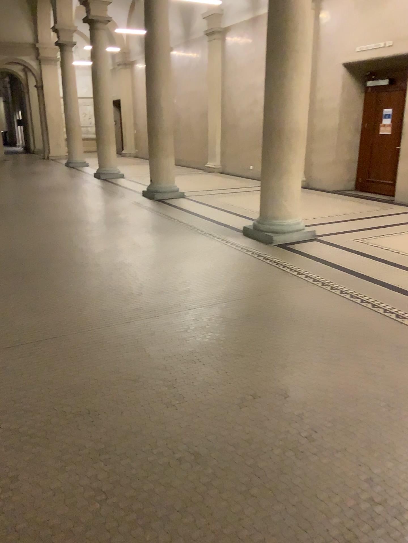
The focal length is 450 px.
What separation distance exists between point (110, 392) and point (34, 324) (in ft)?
3.90

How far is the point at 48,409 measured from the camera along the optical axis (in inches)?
96.9

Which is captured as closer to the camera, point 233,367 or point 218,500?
point 218,500

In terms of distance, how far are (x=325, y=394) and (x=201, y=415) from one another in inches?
28.9

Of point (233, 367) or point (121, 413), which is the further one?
point (233, 367)

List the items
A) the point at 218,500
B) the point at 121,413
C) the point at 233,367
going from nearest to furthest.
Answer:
the point at 218,500
the point at 121,413
the point at 233,367

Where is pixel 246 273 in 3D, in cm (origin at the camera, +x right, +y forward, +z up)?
(45, 464, -8)

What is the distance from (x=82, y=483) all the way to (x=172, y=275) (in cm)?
273

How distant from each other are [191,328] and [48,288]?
5.12ft

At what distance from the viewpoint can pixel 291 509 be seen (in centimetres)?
182

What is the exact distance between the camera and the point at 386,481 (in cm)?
197

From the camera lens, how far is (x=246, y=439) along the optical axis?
223 cm

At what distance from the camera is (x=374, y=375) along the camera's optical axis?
2.79 meters

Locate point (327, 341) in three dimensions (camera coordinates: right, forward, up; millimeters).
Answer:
(888, 3227, -544)

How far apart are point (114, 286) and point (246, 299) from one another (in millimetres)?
1249

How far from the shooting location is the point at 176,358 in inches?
118

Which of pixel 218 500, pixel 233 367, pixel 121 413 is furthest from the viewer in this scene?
pixel 233 367

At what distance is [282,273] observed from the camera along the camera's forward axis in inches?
183

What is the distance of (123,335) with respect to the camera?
332 cm

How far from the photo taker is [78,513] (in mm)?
1811

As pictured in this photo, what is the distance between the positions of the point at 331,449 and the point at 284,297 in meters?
2.00

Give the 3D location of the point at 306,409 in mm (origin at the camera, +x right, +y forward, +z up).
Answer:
(561, 2459, -786)
